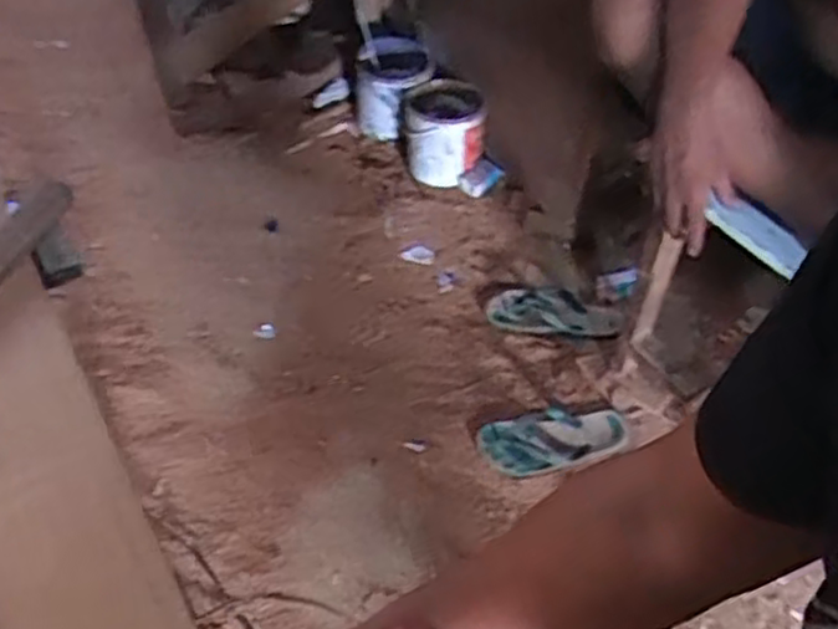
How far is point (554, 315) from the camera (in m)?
1.748
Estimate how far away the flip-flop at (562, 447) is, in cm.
158.9
